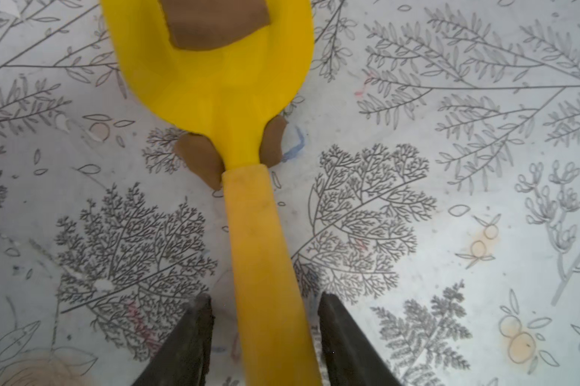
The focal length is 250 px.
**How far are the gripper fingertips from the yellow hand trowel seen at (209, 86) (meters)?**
0.079

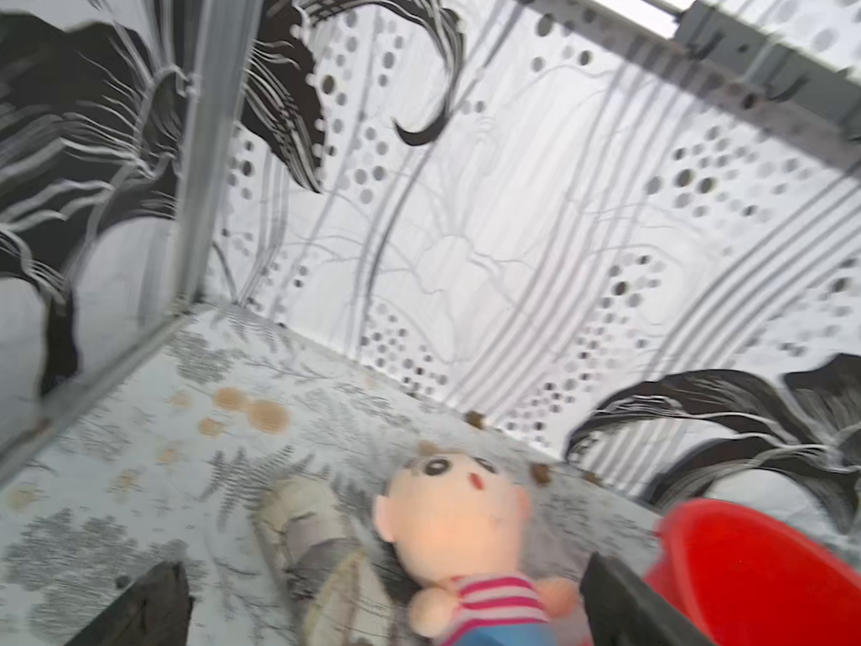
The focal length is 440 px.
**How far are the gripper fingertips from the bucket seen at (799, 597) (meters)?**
0.398

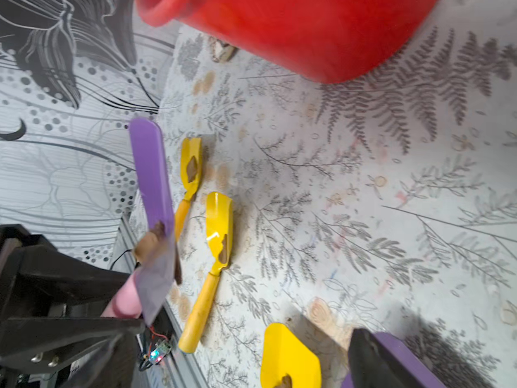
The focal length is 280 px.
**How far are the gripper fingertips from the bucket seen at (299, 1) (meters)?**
0.176

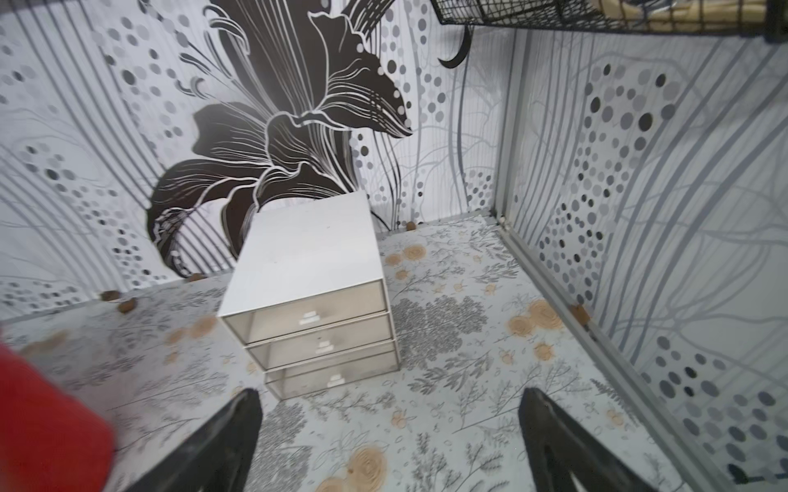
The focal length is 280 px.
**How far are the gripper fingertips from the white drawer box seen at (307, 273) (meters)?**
0.202

